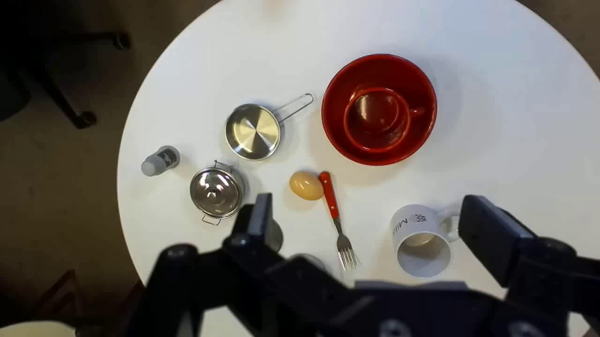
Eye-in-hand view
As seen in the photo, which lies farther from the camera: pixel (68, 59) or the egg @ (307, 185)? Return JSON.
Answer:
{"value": "pixel (68, 59)"}
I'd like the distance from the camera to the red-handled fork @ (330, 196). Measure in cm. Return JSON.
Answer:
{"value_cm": 59.7}
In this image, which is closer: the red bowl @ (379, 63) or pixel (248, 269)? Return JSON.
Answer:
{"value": "pixel (248, 269)"}
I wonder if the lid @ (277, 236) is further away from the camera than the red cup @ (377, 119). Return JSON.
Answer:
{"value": true}
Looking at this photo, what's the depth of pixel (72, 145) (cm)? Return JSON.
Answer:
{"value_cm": 165.6}
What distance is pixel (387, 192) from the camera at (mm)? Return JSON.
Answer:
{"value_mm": 592}
